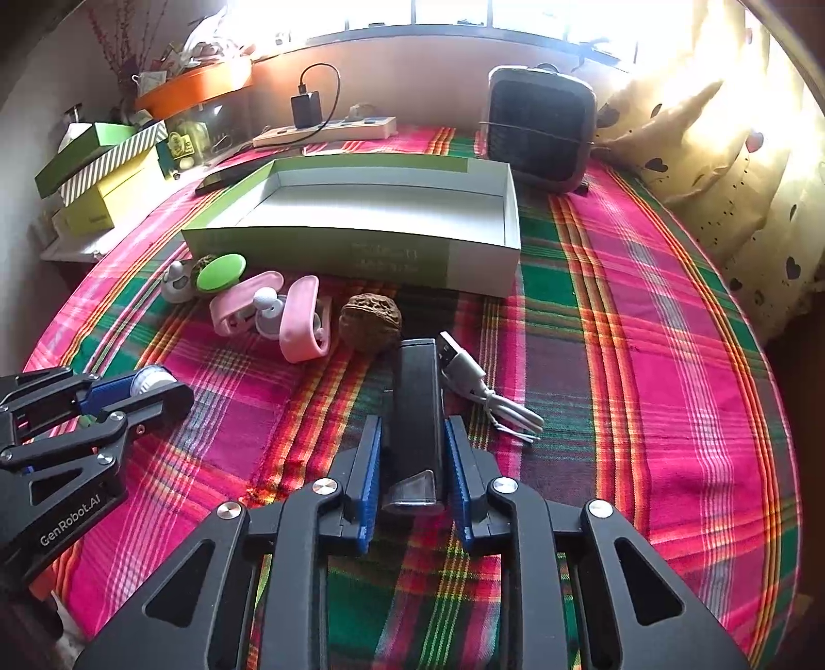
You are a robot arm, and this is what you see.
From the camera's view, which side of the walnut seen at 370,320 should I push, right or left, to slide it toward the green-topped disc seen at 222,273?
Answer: right
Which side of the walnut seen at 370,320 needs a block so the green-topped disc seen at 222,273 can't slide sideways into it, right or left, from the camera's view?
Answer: left
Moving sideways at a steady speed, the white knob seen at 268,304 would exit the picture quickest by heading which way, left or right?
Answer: left
